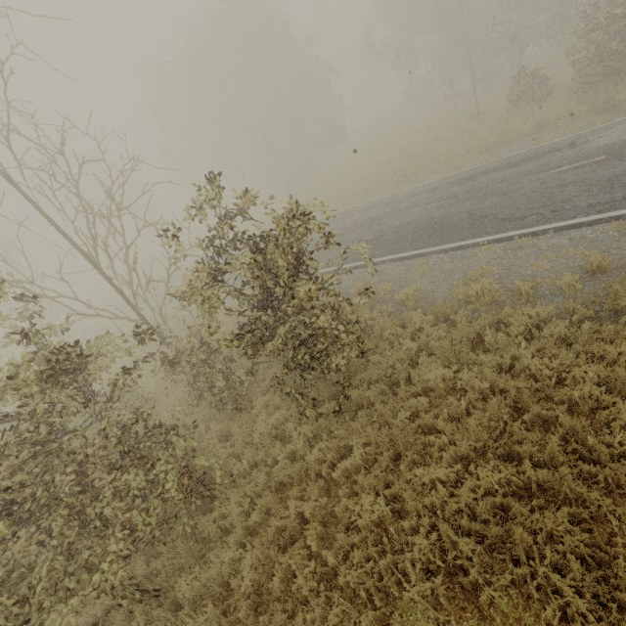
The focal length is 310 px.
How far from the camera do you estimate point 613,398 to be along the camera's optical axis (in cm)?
488

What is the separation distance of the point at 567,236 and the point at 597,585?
811 centimetres

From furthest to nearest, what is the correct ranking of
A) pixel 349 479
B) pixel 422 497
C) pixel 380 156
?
pixel 380 156, pixel 349 479, pixel 422 497

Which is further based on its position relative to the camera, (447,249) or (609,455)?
(447,249)

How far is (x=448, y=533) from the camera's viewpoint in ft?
14.8

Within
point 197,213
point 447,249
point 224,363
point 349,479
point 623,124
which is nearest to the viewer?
point 197,213

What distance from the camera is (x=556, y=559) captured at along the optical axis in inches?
153

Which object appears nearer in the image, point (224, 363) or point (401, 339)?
point (401, 339)

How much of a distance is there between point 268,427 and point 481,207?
10527mm

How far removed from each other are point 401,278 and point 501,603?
835 centimetres

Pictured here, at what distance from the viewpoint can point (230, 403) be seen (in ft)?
28.6

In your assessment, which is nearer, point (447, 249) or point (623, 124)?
point (447, 249)

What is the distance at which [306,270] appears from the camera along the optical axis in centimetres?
556

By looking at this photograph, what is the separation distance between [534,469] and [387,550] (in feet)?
8.48

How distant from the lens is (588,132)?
12344mm

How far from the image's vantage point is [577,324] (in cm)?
603

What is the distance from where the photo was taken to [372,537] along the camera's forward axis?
16.7ft

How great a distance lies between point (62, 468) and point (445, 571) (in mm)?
6016

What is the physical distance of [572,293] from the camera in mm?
6914

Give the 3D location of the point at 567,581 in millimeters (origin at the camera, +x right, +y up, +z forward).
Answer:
(2995, -3156, 3680)

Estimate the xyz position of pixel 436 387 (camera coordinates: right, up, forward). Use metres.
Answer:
(2.63, -1.59, 6.65)

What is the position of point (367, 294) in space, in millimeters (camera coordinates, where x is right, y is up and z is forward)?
(1156, 385, 6664)
